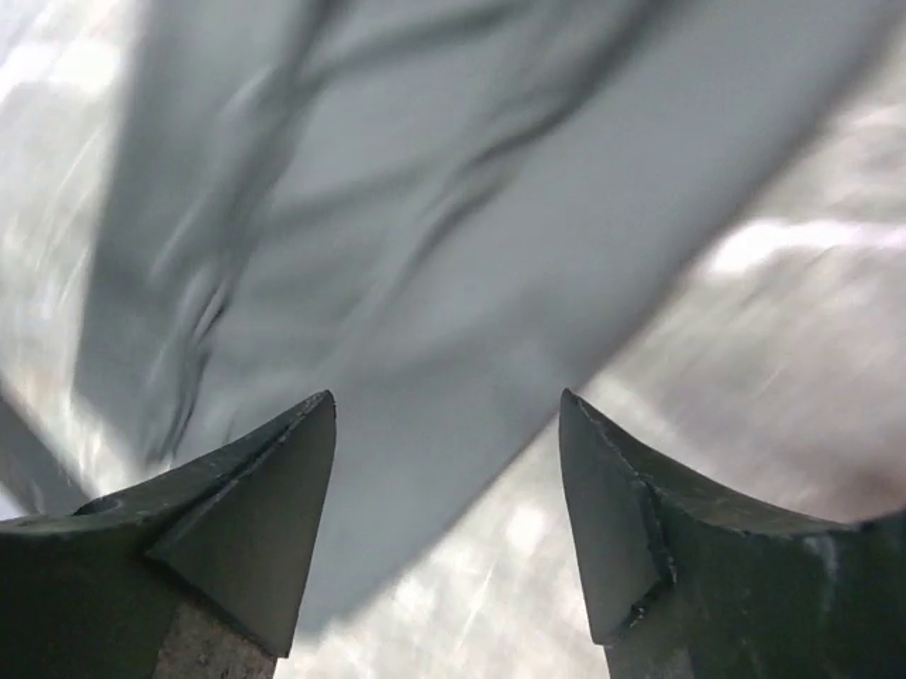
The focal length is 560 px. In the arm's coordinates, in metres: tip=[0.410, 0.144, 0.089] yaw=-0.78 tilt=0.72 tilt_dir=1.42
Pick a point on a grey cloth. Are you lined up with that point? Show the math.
Grey cloth: pixel (416, 208)
Where the gripper would land if lowered straight down: (536, 335)
Gap right in the picture: about -0.051 m
Gap up in the picture: about 0.044 m
Picture right, in the arm's axes = (cos(yaw), sin(yaw)) = (cos(-0.78), sin(-0.78)) = (0.711, -0.703)
Picture up, in the arm's axes = (-sin(yaw), cos(yaw)) = (0.703, 0.711)
Move = gap right * picture right + gap up * picture up = -0.051 * (0.711, -0.703) + 0.044 * (0.703, 0.711) = (-0.005, 0.067) m
Target = tip + move = (0.410, 0.144) + (-0.005, 0.067) = (0.405, 0.211) m
Distance to move = sqrt((-0.005)^2 + 0.067^2) = 0.067 m
Lined up (within 0.02 m)? 0.067 >= 0.02, so no
